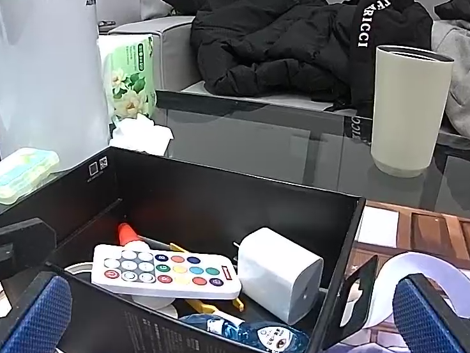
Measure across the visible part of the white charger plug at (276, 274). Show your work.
Physical span ≈ 4.1 cm
Edges: (259, 304), (295, 243)
Span in pixels = √((295 - 259)² + (304 - 243)²) = 71 px
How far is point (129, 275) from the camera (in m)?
0.21
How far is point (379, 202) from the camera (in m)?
0.34
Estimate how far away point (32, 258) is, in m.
0.14
